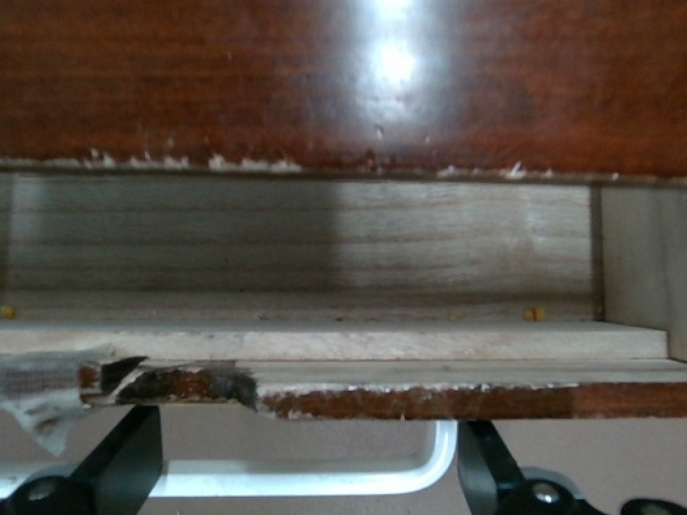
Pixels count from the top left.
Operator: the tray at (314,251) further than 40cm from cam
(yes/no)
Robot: no
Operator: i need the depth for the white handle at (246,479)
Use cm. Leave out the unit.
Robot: 20.1
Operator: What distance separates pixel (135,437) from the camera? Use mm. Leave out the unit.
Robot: 132
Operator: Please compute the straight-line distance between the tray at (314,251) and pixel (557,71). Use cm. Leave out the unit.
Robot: 9.5
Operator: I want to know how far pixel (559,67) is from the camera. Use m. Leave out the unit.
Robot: 0.119
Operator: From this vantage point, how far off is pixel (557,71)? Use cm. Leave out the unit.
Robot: 11.9
